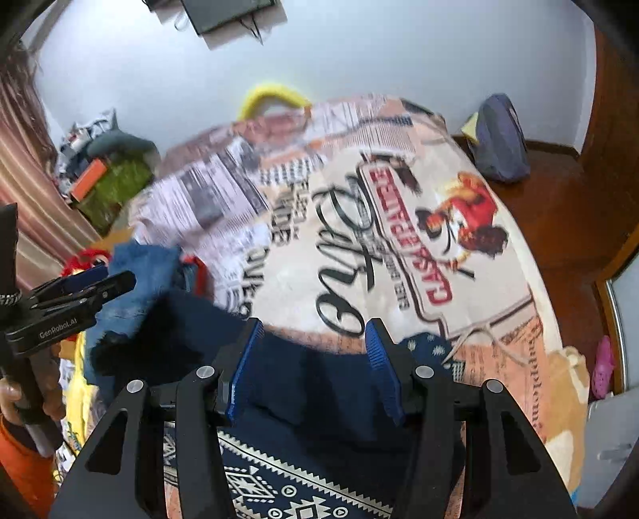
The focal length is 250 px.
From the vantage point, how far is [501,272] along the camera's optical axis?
26.7 centimetres

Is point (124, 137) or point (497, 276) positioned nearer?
point (497, 276)

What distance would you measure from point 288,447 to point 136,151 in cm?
177.9

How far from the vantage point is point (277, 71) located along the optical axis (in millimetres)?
934

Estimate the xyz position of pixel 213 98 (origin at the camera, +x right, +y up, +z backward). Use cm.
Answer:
(-54.0, 91.1, -105.0)

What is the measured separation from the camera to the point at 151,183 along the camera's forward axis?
4.789ft

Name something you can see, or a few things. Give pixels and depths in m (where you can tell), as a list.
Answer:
- navy garment [320, 383]
- dark bag [499, 140]: 0.819 m
- bed [399, 224]: 0.360 m

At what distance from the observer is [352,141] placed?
420 millimetres

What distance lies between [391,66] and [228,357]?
51.47 inches

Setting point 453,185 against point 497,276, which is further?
point 453,185

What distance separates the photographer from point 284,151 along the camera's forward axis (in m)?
0.504

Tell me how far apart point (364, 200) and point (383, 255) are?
0.350ft

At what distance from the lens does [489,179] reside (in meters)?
0.951

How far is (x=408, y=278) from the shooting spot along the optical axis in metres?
0.280

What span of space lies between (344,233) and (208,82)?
125.1cm

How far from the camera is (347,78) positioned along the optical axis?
941mm

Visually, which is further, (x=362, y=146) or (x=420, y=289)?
(x=362, y=146)

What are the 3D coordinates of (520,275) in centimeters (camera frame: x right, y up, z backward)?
(28.8, -1.6, -25.0)
